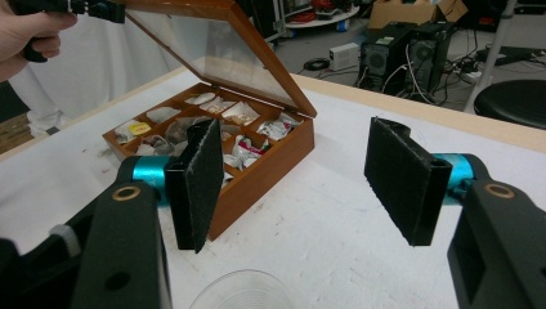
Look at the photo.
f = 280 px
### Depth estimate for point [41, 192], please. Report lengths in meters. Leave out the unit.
0.428

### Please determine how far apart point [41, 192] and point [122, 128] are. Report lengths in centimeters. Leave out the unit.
16.0

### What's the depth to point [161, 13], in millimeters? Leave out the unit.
331

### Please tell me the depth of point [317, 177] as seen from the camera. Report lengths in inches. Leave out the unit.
14.4

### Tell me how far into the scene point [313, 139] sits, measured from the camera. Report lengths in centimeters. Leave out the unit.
39.8

